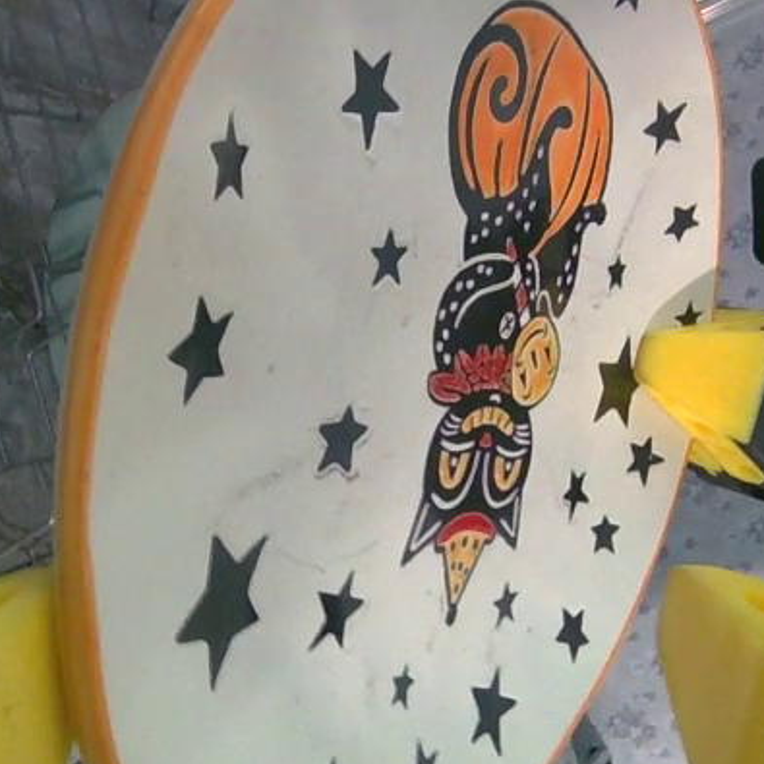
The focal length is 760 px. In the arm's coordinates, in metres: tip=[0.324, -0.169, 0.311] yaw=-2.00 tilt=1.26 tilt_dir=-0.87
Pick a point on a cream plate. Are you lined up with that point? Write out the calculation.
Cream plate: pixel (372, 467)
Going straight down, the gripper lands at: (231, 635)
Gap right in the image ≈ 0.024 m
Gap up in the image ≈ 0.033 m
Image right, in the arm's axes = (cos(yaw), sin(yaw)) = (cos(-2.00), sin(-2.00)) = (-0.416, -0.909)
Image up, in the arm's axes = (-sin(yaw), cos(yaw)) = (0.909, -0.416)
Move = gap right * image right + gap up * image up = 0.024 * (-0.416, -0.909) + 0.033 * (0.909, -0.416) = (0.020, -0.036) m
New position = tip + move = (0.324, -0.169) + (0.020, -0.036) = (0.344, -0.205) m
Distance to move = sqrt(0.020^2 + (-0.036)^2) = 0.041 m
Lined up (within 0.02 m)? 0.041 >= 0.02, so no
